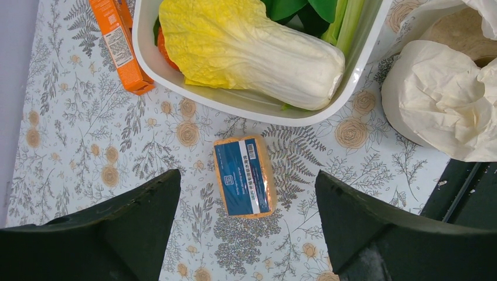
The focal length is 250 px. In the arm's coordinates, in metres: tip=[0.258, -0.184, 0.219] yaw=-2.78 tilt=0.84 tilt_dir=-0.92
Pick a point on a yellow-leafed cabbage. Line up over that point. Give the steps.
Yellow-leafed cabbage: pixel (233, 51)
Where the gripper would land: (294, 145)
Offset right in the image ≈ -0.052 m
Offset up in the image ≈ 0.106 m
Image right, in the arm's axes = (cos(yaw), sin(yaw)) = (cos(-2.78), sin(-2.78)) = (-0.935, -0.354)
Image up, in the arm's axes = (-sin(yaw), cos(yaw)) = (0.354, -0.935)
Move = offset right * image right + offset up * image up = -0.052 * (-0.935, -0.354) + 0.106 * (0.354, -0.935) = (0.086, -0.081) m
Goal = tip + move = (0.258, -0.184) + (0.086, -0.081) = (0.344, -0.265) m
Distance to move = sqrt(0.086^2 + (-0.081)^2) = 0.118 m
Lined up to begin with (within 0.02 m)? 0.118 >= 0.02, so no
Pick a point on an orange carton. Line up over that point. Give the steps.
Orange carton: pixel (111, 11)
Where the gripper would land: (294, 145)
Offset right in the image ≈ -0.269 m
Offset up in the image ≈ 0.198 m
Image right, in the arm's axes = (cos(yaw), sin(yaw)) = (cos(-2.78), sin(-2.78)) = (-0.935, -0.354)
Image up, in the arm's axes = (-sin(yaw), cos(yaw)) = (0.354, -0.935)
Move = offset right * image right + offset up * image up = -0.269 * (-0.935, -0.354) + 0.198 * (0.354, -0.935) = (0.322, -0.090) m
Goal = tip + move = (0.258, -0.184) + (0.322, -0.090) = (0.580, -0.274) m
Distance to move = sqrt(0.322^2 + (-0.090)^2) = 0.334 m
Lined up to begin with (within 0.02 m)? 0.334 >= 0.02, so no
